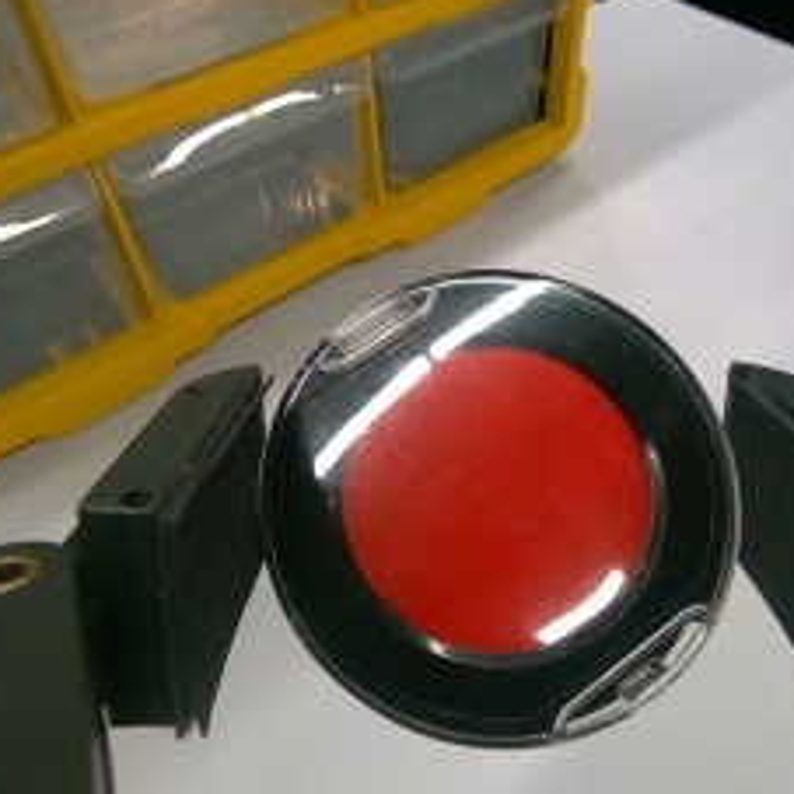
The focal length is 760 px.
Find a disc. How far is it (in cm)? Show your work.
Pixel: (494, 494)
Opposite edges: (500, 274), (500, 743)
Size in pixels = 743 − 274 = 469 px
True size ≈ 4.9 cm
Depth = focal length × true size / size in pixels = 760 × 4.9 / 469 = 7.9 cm
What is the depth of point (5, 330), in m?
0.286
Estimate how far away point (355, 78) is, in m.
0.313
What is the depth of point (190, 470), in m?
0.074
